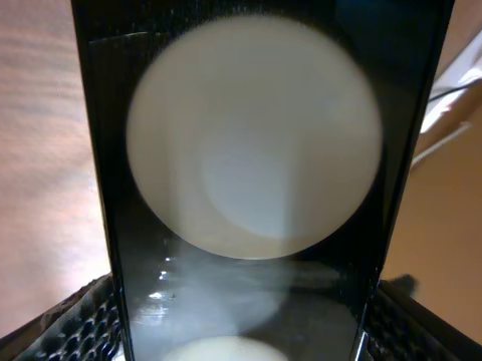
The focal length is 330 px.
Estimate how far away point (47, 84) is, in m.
0.141
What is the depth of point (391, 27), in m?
0.061
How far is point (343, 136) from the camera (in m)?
0.070
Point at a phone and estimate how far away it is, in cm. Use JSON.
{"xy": [239, 88], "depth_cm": 6.5}
